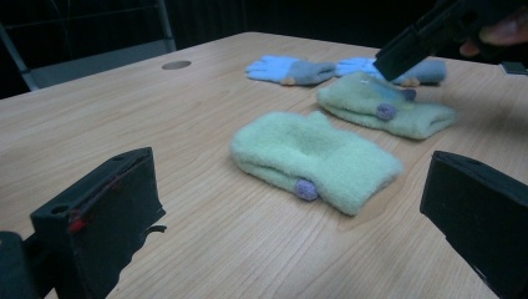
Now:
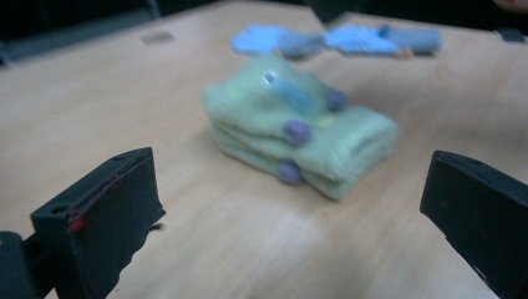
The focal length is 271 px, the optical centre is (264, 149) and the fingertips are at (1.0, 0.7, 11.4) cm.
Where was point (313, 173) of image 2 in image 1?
[328, 190]
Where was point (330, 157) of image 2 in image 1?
[344, 175]
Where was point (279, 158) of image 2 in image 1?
[296, 176]
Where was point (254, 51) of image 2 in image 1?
[269, 80]
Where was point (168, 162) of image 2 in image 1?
[187, 178]
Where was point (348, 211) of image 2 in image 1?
[361, 226]
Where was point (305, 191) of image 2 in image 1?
[321, 207]
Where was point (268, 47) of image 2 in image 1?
[282, 77]
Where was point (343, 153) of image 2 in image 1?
[358, 172]
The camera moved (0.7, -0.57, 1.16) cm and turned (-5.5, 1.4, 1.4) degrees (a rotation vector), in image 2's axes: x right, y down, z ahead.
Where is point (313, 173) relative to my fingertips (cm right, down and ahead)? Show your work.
Match in image 1: (328, 190)
Lens distortion: small
Corrected for the turn = (328, 190) rotated by (5.5, -1.4, -1.4) degrees = (321, 162)
Shift in y = 162 − 173 = -11 px
Pixels from centre = 162 − 149 = 13 px
Depth = (focal length × move down − pixels from centre × move ahead) / shift = (271 × (-0.57) − 13 × 1.16) / (-11) = (-154.47 − 15.08) / (-11) = -169.55 / (-11) = 15.4 cm
Right of the camera = (x − centre x) × depth / focal length = (313 − 264) × 15.4 / 271 = 2.8 cm
Down from the camera = (y − centre y) × depth / focal length = (173 − 149) × 15.4 / 271 = 1.4 cm
Offset = (right, down, depth) − fingertips = (2.8, 1.4, 15.4) − (1.0, 0.7, 11.4) = (1.8, 0.7, 4.0) cm
If I closed now, would that point be between the fingertips? no
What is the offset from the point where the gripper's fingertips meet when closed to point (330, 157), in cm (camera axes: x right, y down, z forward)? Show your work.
Match in image 1: (344, 175)
Lens distortion: small
Corrected for the turn = (344, 175) rotated by (5.5, -1.4, -1.4) degrees = (337, 147)
Shift in y = 147 − 157 = -10 px
Pixels from centre = 147 − 149 = -2 px
Depth = (focal length × move down − pixels from centre × move ahead) / shift = (271 × (-0.57) − (-2) × 1.16) / (-10) = (-154.47 − (-2.32)) / (-10) = -152.15 / (-10) = 15.2 cm
Right of the camera = (x − centre x) × depth / focal length = (330 − 264) × 15.2 / 271 = 3.7 cm
Down from the camera = (y − centre y) × depth / focal length = (157 − 149) × 15.2 / 271 = 0.4 cm
Offset = (right, down, depth) − fingertips = (3.7, 0.4, 15.2) − (1.0, 0.7, 11.4) = (2.7, -0.3, 3.8) cm
If I closed now, would that point be between the fingertips? no
